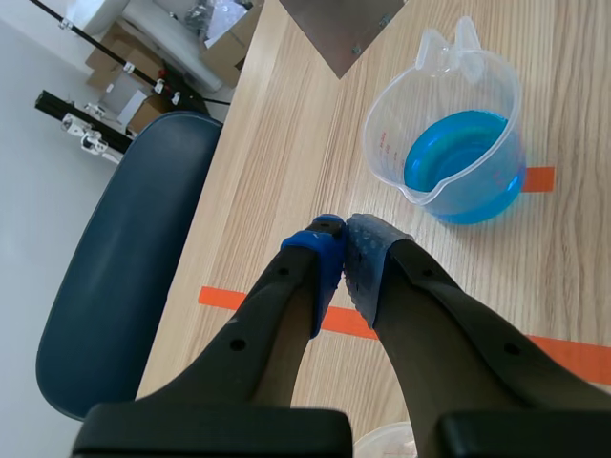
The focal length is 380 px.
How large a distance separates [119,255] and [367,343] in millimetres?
381

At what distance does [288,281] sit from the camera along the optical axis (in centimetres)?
8.7

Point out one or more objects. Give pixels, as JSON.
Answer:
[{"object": "beaker", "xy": [462, 160]}]

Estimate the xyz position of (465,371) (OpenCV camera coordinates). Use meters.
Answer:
(0.029, 0.025, 0.069)

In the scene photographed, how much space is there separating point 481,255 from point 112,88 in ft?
7.528

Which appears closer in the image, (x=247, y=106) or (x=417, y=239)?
(x=417, y=239)

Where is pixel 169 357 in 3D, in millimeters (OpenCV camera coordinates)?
(-157, 137, 421)

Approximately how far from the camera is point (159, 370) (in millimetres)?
422

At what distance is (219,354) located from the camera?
66mm

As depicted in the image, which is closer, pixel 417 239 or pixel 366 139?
pixel 366 139

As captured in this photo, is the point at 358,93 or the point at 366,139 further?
the point at 358,93

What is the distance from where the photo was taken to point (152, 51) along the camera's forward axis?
2.185 metres

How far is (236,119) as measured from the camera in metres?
0.521

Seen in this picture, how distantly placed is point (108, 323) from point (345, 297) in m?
0.349

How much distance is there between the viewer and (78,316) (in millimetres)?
479

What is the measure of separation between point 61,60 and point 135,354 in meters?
2.211

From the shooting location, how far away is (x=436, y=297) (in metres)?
0.080

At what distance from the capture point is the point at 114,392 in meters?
0.475
